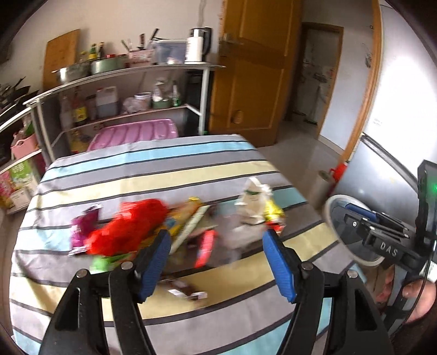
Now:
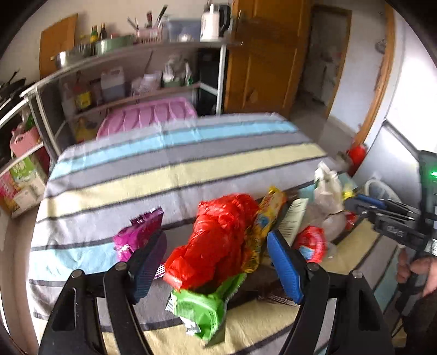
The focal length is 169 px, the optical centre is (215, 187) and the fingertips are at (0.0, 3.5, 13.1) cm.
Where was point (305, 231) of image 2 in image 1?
[202, 234]
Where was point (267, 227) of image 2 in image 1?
[175, 227]
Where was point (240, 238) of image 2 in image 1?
[141, 230]
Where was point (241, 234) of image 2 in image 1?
[143, 228]
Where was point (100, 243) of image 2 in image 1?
[66, 227]
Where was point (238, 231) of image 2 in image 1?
[140, 225]
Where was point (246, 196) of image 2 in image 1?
[154, 202]
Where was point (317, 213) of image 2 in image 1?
[236, 222]
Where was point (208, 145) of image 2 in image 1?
[158, 162]
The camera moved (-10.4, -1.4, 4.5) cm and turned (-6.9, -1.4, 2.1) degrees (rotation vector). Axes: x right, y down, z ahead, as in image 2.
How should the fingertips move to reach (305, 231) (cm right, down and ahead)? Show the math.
Same point in image 1: (202, 234)
Lens distortion: too large to triangulate
Depth ≈ 15.6 cm
Right of the camera ≈ 9.5 cm
Down from the camera ≈ 4.6 cm
From the fingertips = (right, down, depth) − fingertips = (9.5, 4.6, 15.6) − (0.0, 3.5, 13.1) = (9.5, 1.1, 2.5) cm
Would the fingertips close on that exact spot? no
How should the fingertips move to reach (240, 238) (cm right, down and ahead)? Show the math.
Same point in image 1: (141, 230)
Lens distortion: too large to triangulate
Depth ≈ 14.2 cm
Right of the camera ≈ 2.2 cm
Down from the camera ≈ 4.5 cm
From the fingertips = (right, down, depth) − fingertips = (2.2, 4.5, 14.2) − (0.0, 3.5, 13.1) = (2.2, 1.0, 1.1) cm
Would the fingertips close on that exact spot? maybe
